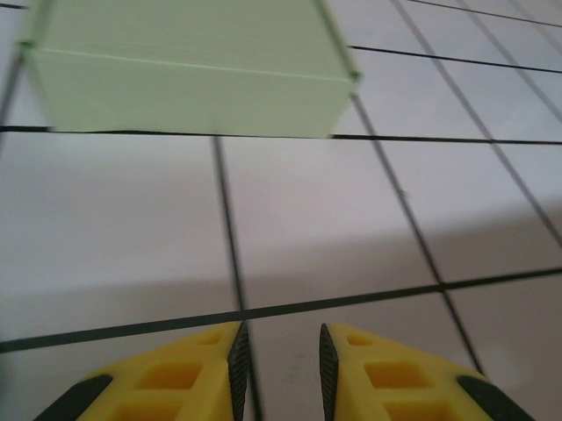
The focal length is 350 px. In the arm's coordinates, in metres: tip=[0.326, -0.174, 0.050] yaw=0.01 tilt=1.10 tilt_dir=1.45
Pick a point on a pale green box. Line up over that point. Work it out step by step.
Pale green box: at (250, 67)
Going straight down, the gripper lands at: (253, 371)
Error right in the image: about -0.016 m
Error up in the image: about 0.123 m
Image right, in the arm's axes = (cos(yaw), sin(yaw)) = (cos(0.01), sin(0.01)) = (1.000, 0.010)
Image up, in the arm's axes = (-sin(yaw), cos(yaw)) = (-0.010, 1.000)
Move = error right * image right + error up * image up = -0.016 * (1.000, 0.010) + 0.123 * (-0.010, 1.000) = (-0.017, 0.123) m
Target = tip + move = (0.326, -0.174) + (-0.017, 0.123) = (0.309, -0.051) m
Distance to move = sqrt((-0.017)^2 + 0.123^2) = 0.124 m
Lined up to begin with (within 0.02 m)? 0.124 >= 0.02, so no
